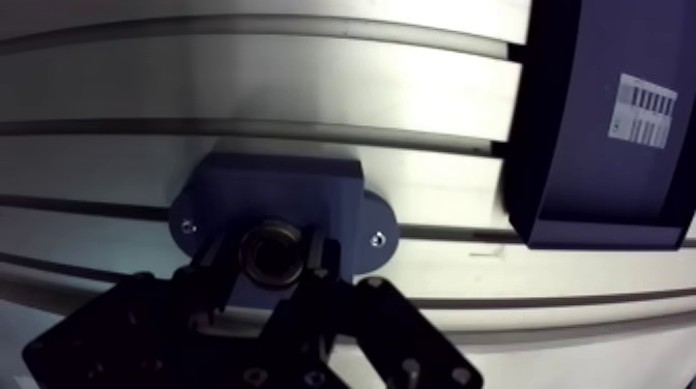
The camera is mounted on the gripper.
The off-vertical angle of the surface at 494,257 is 90 degrees.
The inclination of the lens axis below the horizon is 65 degrees.
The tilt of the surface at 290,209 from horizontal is 2 degrees.
